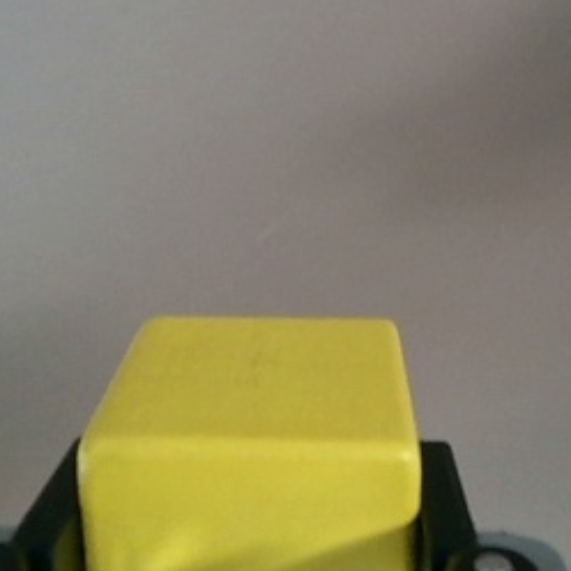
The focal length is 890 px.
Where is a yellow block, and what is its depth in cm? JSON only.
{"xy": [252, 473], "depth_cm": 12.2}
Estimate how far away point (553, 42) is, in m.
0.412
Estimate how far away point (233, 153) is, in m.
0.423
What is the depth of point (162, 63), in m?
0.410
